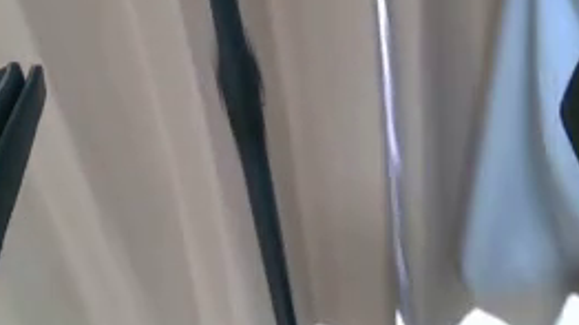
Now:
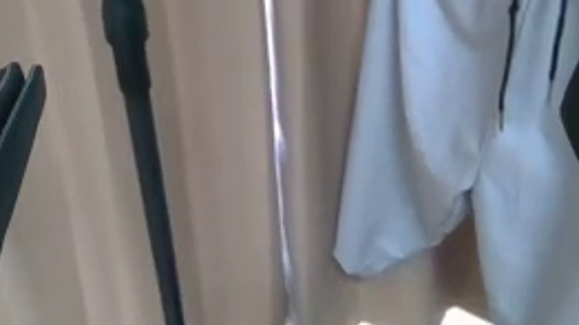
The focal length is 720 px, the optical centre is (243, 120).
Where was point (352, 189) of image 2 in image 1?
[475, 204]
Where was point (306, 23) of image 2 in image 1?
[424, 37]
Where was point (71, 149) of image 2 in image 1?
[182, 167]
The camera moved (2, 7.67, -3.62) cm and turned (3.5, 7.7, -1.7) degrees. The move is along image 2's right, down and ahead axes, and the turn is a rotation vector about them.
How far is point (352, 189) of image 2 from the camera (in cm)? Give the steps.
In image 1: (475, 204)
Lens distortion: small
With the camera's turn undone = (475, 204) rotated by (-3.5, -7.7, 1.7) degrees = (370, 251)
Parallax in y = 251 - 189 = 62 px
Pixels from centre = 251 - 120 = 131 px
Depth = (focal length * move down - pixels from centre * move ahead) / parallax = (720 * 7.67 - 131 * (-3.62)) / 62 = (5522.4 - (-474.22)) / 62 = 5996.62 / 62 = 96.7 cm
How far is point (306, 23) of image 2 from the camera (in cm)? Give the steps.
In image 1: (424, 37)
Lens distortion: small
With the camera's turn undone = (424, 37) rotated by (-3.5, -7.7, 1.7) degrees = (325, 87)
Parallax in y = 87 - 23 = 64 px
Pixels from centre = 87 - 120 = -33 px
Depth = (focal length * move down - pixels from centre * move ahead) / parallax = (720 * 7.67 - (-33) * (-3.62)) / 64 = (5522.4 - 119.46) / 64 = 5402.94 / 64 = 84.4 cm
